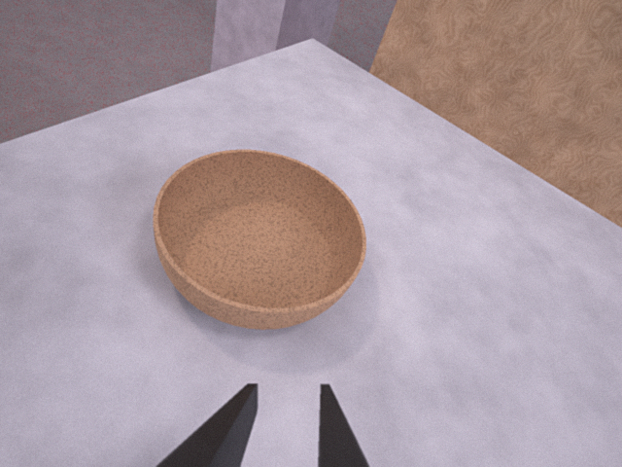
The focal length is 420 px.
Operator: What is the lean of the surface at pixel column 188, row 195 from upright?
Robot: About 18°.
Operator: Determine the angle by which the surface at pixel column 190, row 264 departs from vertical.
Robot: About 90°.
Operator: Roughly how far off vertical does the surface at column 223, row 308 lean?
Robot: About 3°.
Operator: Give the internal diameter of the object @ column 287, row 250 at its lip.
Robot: About 4.4 in.
